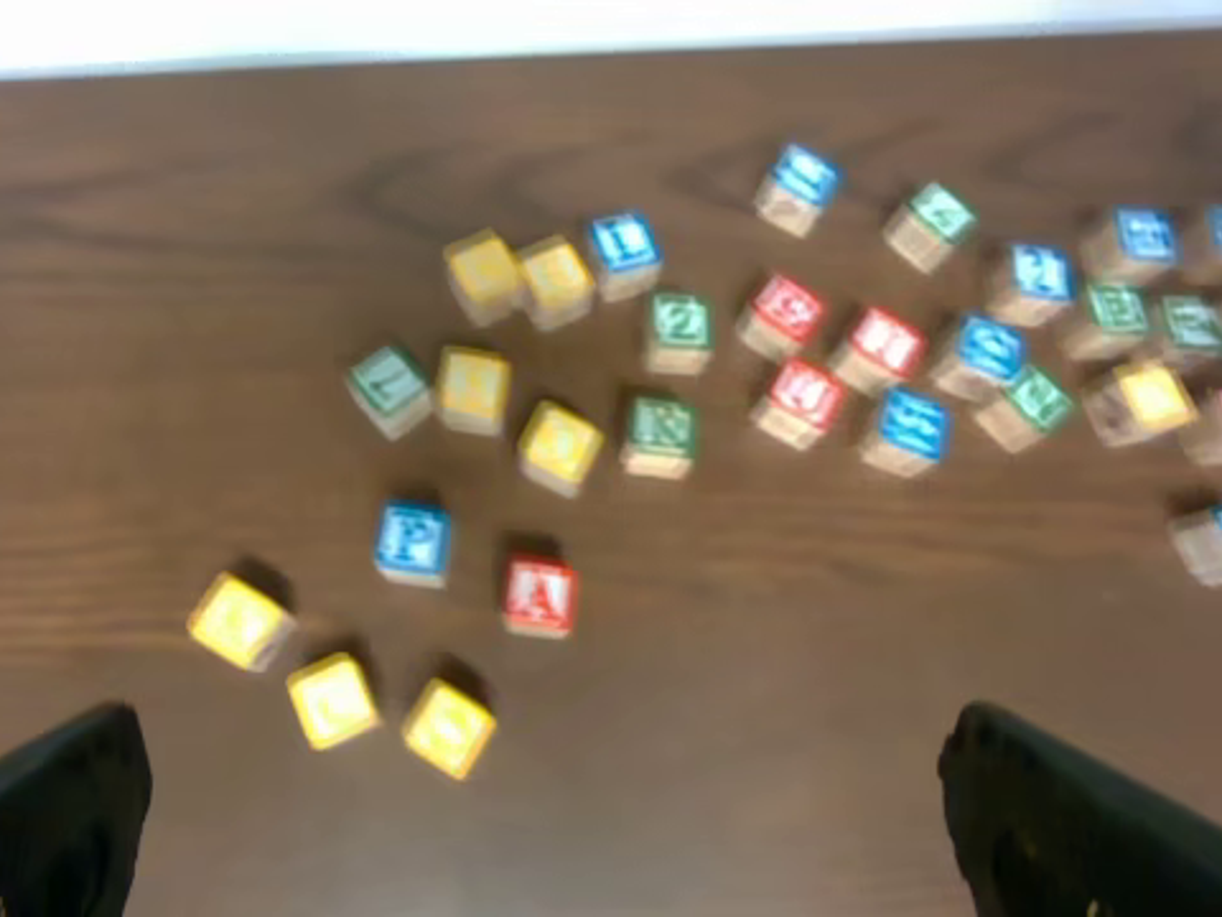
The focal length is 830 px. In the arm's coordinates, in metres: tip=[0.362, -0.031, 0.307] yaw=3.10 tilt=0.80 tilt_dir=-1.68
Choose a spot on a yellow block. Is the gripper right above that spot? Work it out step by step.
Yellow block: pixel (449, 727)
Where the gripper would land: (484, 751)
Error right in the picture: about -0.016 m
Error up in the picture: about 0.010 m
Picture right, in the arm's axes = (cos(yaw), sin(yaw)) = (cos(3.10), sin(3.10)) = (-0.999, 0.042)
Picture up, in the arm's axes = (-sin(yaw), cos(yaw)) = (-0.042, -0.999)
Move = error right * picture right + error up * picture up = -0.016 * (-0.999, 0.042) + 0.010 * (-0.042, -0.999) = (0.016, -0.011) m
New position = tip + move = (0.362, -0.031) + (0.016, -0.011) = (0.378, -0.042) m
Distance to move = sqrt(0.016^2 + (-0.011)^2) = 0.019 m
Lined up (within 0.02 m)? 0.019 < 0.02, so yes
